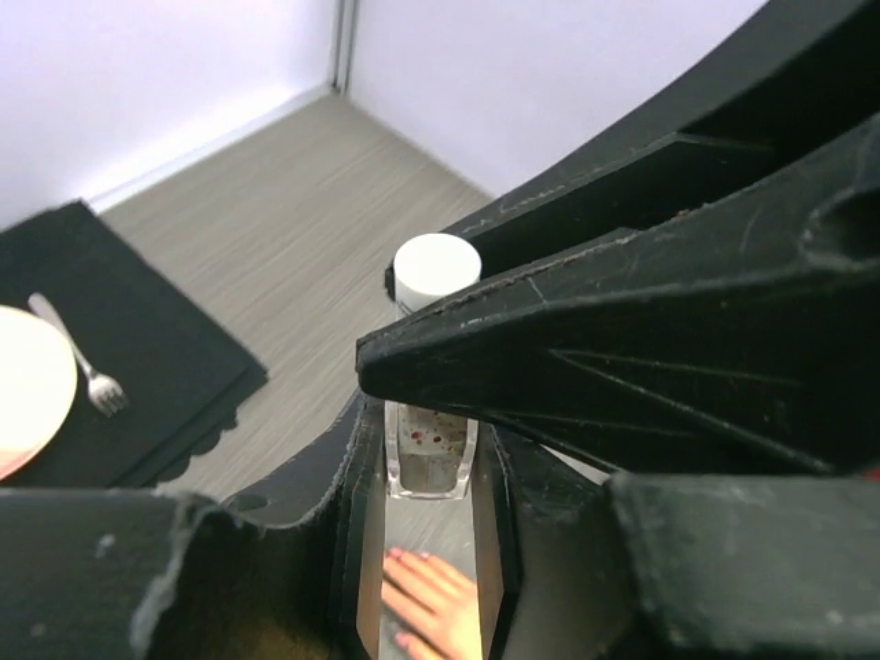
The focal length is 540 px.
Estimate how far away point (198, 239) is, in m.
0.69
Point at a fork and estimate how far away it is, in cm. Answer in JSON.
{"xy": [105, 392], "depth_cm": 54.7}
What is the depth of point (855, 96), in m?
0.07
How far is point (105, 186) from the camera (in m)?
0.70
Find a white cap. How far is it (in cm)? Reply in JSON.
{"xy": [435, 264], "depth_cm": 9.8}
